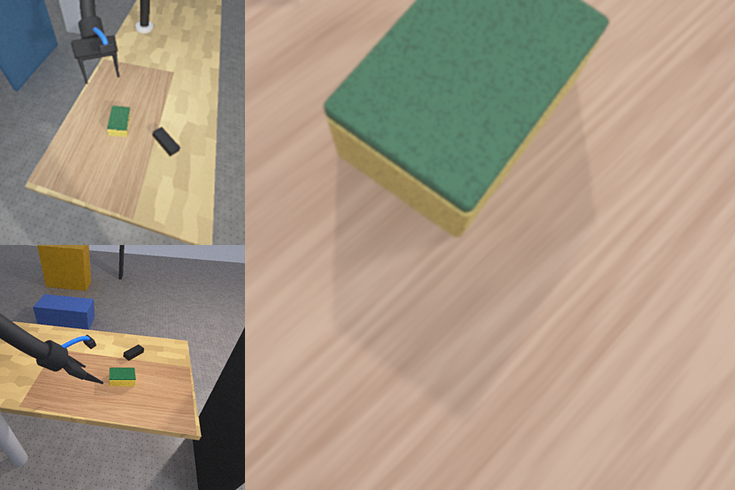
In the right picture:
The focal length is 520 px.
Right now, the sponge is 12.3 centimeters from the gripper tips.
